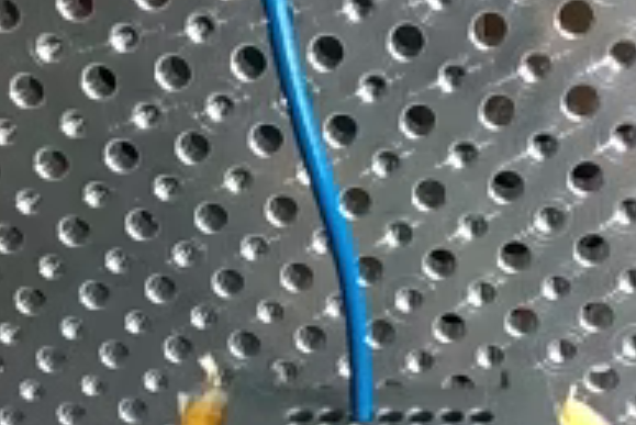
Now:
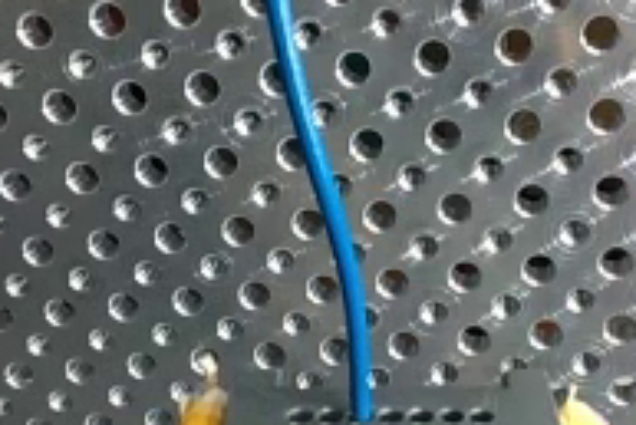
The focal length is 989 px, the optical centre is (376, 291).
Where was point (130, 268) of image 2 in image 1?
[101, 255]
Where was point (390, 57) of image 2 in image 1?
[363, 41]
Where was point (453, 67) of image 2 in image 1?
[427, 51]
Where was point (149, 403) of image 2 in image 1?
[123, 393]
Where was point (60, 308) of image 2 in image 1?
[31, 296]
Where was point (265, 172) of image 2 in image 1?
[238, 158]
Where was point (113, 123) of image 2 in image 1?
[83, 107]
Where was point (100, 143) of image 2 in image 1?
[69, 128]
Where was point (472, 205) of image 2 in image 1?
[447, 192]
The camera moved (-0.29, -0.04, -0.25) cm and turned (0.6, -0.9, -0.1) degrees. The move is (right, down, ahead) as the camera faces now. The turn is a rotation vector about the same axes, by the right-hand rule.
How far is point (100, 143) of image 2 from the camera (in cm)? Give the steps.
In image 1: (69, 128)
Lens distortion: small
Without the rotation = (69, 128) rotated by (-0.6, 0.9, 0.1) degrees = (87, 139)
Shift in x = 87 − 100 = -13 px
Pixels from centre = 87 − 376 = -289 px
Depth = (focal length × move right − pixels from centre × move ahead) ÷ shift = (989 × (-0.29) − (-289) × (-0.25)) ÷ (-13) = (-286.81 − 72.25) ÷ (-13) = -359.06 ÷ (-13) = 27.6 cm
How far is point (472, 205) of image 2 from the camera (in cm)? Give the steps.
In image 1: (447, 192)
Lens distortion: small
Without the rotation = (447, 192) rotated by (-0.6, 0.9, 0.1) degrees = (463, 202)
Shift in x = 463 − 472 = -9 px, too small to triangulate
Estimated depth ≈ 25.9 cm
